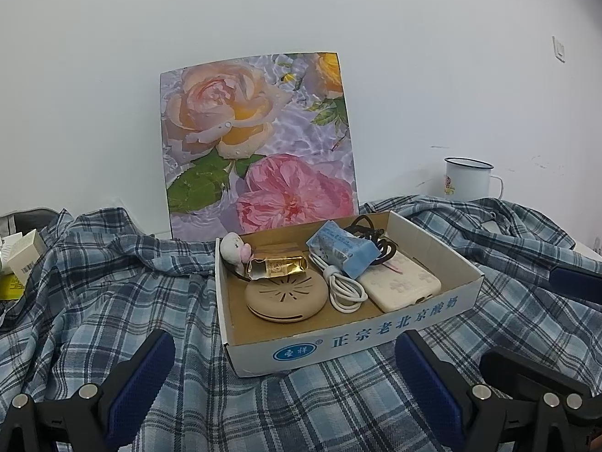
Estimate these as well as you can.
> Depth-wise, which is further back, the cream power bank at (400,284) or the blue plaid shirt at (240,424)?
The cream power bank.
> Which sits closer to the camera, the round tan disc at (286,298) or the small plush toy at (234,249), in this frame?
The round tan disc.
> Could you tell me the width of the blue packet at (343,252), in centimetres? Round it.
4 centimetres.
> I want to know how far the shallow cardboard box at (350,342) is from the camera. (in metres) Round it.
0.20 metres.
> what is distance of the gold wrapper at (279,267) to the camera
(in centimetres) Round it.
27 centimetres.
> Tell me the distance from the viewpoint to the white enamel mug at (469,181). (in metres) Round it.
0.43 metres.
